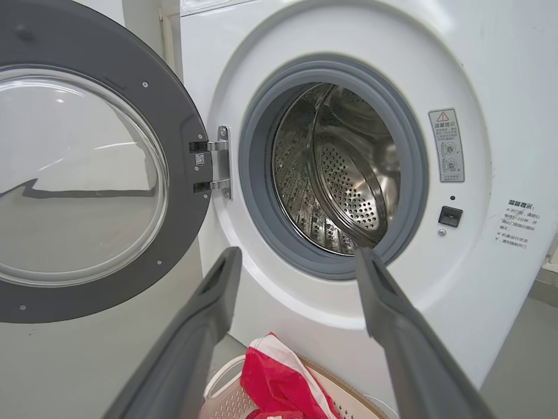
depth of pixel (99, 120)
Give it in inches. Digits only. 16.6
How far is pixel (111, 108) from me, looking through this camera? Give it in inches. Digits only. 16.8
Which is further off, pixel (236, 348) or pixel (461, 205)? pixel (236, 348)
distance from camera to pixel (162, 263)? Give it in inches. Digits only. 21.6
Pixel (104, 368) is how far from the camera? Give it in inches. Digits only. 26.3
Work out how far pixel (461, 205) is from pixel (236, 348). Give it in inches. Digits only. 24.4
